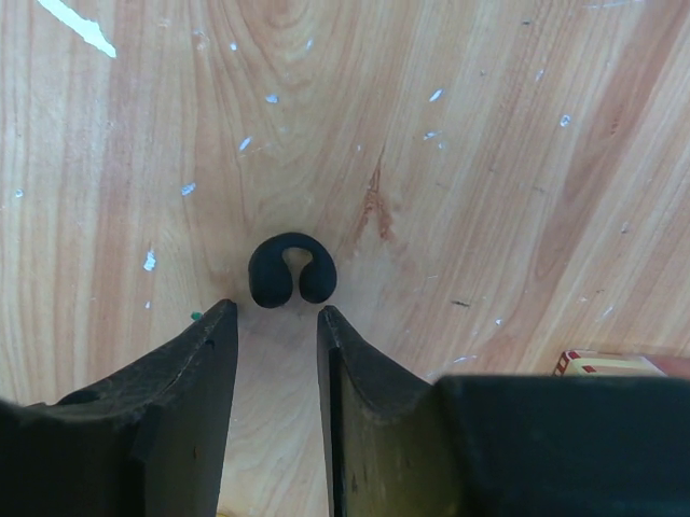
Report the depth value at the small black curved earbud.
144 mm
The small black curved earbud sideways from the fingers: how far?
2 mm left
